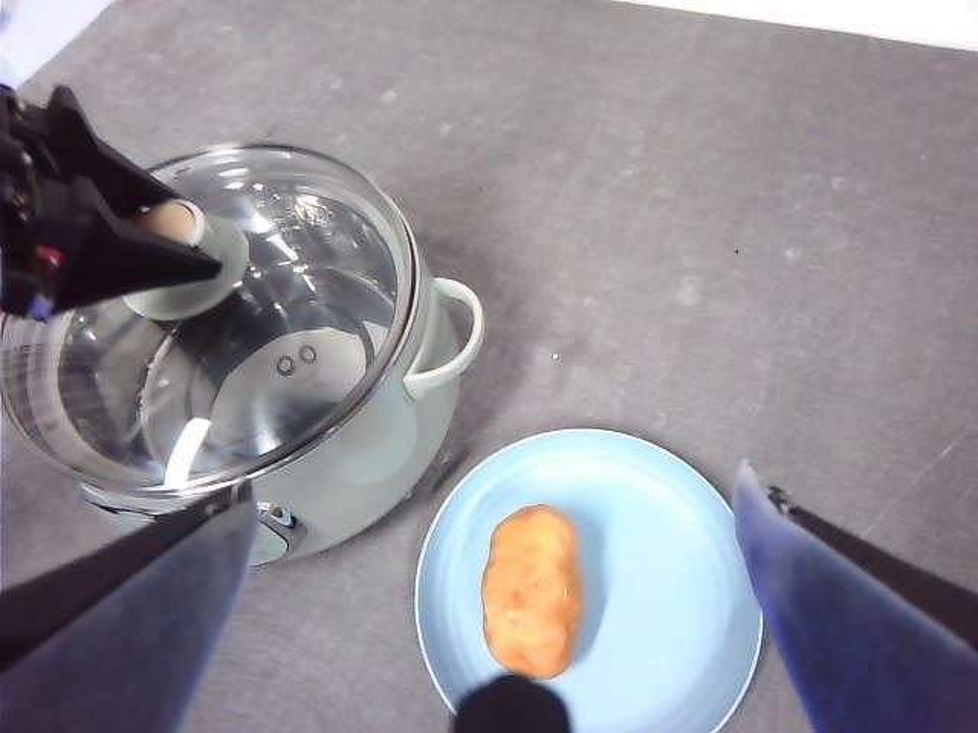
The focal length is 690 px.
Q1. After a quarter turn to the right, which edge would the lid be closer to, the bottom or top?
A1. top

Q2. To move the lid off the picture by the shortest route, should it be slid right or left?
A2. left

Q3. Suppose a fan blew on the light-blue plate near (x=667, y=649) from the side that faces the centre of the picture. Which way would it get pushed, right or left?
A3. right

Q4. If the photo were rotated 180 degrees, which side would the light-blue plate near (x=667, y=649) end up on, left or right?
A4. left

